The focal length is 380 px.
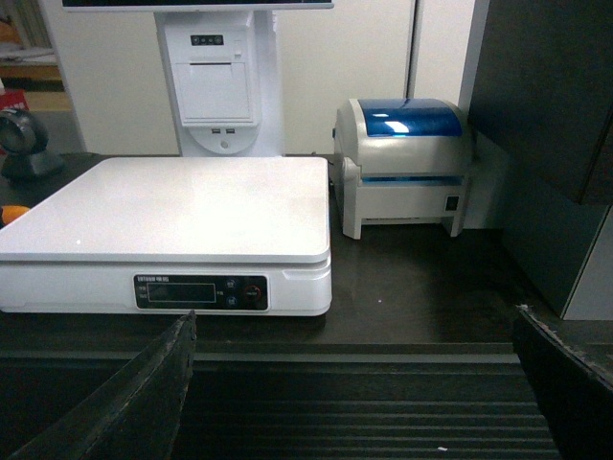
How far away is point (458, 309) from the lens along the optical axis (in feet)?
1.406

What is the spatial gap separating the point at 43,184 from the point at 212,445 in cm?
61.6

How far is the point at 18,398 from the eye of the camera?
1.355 feet

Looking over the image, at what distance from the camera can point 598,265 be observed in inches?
14.45

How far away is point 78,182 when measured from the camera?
533mm

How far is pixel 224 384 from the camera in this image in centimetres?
40.5

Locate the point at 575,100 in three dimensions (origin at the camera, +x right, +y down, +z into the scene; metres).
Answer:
(0.199, -0.105, 0.289)

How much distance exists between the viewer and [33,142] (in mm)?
753

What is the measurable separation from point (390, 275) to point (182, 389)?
417 millimetres

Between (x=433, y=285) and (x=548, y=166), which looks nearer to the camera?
(x=548, y=166)

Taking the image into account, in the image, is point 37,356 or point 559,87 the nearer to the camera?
point 559,87

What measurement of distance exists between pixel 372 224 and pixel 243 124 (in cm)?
26.0

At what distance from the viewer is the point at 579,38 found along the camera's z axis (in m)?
0.284

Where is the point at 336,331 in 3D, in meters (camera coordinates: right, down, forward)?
(0.026, 0.096, 0.402)

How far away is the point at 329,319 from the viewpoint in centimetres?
41.7

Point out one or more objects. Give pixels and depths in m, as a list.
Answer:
- blue-topped printer [407,163]: 0.500 m

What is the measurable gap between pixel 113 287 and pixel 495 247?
47.9 centimetres

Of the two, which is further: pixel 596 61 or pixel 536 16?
pixel 536 16
